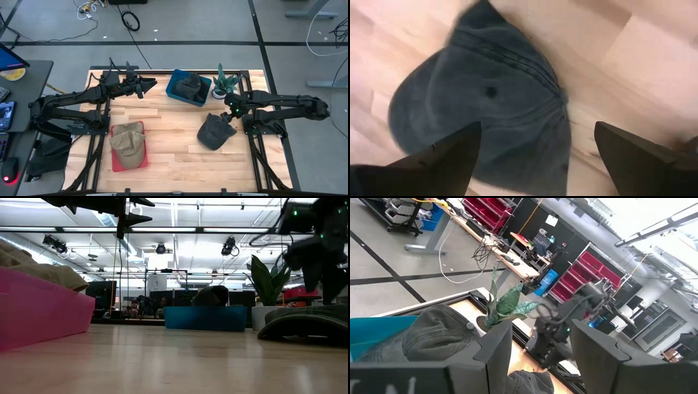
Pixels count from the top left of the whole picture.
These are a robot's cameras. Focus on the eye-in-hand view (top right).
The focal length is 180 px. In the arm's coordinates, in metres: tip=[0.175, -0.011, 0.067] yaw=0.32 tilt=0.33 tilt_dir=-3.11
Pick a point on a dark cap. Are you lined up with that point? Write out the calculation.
Dark cap: at (486, 109)
Spot straight below the gripper: (555, 100)
Offset right in the picture ≈ -0.060 m
Offset up in the picture ≈ -0.005 m
Picture right, in the arm's axes = (cos(yaw), sin(yaw)) = (cos(0.32), sin(0.32)) = (0.949, 0.315)
Picture up, in the arm's axes = (-sin(yaw), cos(yaw)) = (-0.315, 0.949)
Move = offset right * picture right + offset up * picture up = -0.060 * (0.949, 0.315) + (-0.005) * (-0.315, 0.949) = (-0.055, -0.024) m
New position = tip + move = (0.175, -0.011) + (-0.055, -0.024) = (0.120, -0.035) m
Length of the move = sqrt((-0.055)^2 + (-0.024)^2) = 0.060 m
Lined up (within 0.02 m)? 0.060 >= 0.02, so no
